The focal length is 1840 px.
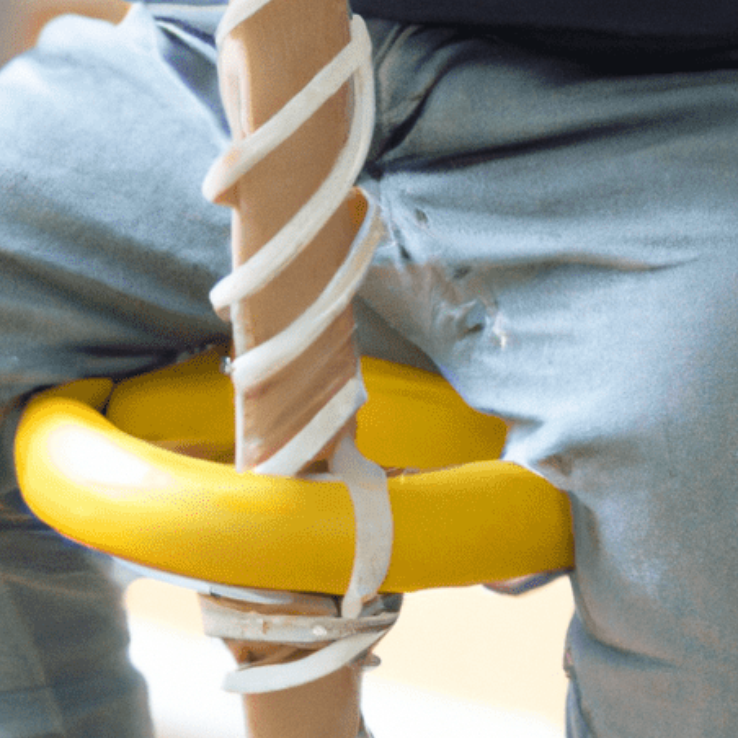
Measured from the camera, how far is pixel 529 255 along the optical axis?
0.48 metres

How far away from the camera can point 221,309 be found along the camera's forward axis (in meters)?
0.39

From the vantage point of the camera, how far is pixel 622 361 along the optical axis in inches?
17.5

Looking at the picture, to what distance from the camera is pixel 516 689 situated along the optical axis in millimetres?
1405

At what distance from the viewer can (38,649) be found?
591mm

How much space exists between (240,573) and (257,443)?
27 mm

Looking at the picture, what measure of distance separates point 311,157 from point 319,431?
6 cm

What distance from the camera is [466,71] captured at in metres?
0.52

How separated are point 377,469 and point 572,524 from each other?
7 cm

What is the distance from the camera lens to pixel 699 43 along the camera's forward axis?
0.52m

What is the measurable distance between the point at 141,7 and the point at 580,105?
0.56ft

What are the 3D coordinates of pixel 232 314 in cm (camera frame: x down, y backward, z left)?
(-1, -38, 3)

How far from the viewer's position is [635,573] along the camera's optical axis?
1.44 ft

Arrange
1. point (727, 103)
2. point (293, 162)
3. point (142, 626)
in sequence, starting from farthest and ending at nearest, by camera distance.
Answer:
point (142, 626) > point (727, 103) > point (293, 162)

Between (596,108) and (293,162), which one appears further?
(596,108)

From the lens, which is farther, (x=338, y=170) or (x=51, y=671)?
(x=51, y=671)

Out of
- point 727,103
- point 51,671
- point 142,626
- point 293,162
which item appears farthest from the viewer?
point 142,626

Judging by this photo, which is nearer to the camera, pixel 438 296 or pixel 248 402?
pixel 248 402

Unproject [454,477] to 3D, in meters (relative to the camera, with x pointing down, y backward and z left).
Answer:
(0.02, -0.42, -0.02)

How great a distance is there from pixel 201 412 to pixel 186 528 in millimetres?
112

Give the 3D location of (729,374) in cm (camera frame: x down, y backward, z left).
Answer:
(0, -43, -8)

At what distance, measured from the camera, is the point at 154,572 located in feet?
1.32

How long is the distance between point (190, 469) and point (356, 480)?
0.11 feet
